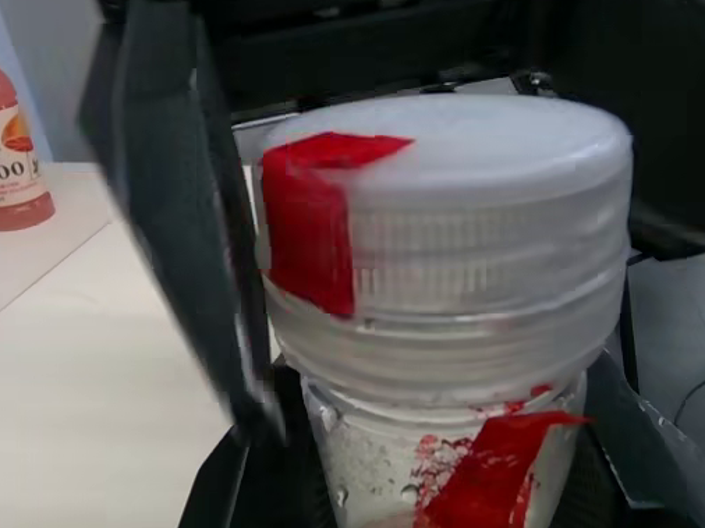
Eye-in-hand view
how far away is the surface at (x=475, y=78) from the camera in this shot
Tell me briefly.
Maybe 103 mm.
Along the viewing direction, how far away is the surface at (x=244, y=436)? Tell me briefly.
Close to 63 mm.
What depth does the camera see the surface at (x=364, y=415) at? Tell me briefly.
Looks like 59 mm.
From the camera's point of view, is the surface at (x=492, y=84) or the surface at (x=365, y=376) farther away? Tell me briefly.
The farther one is the surface at (x=492, y=84).
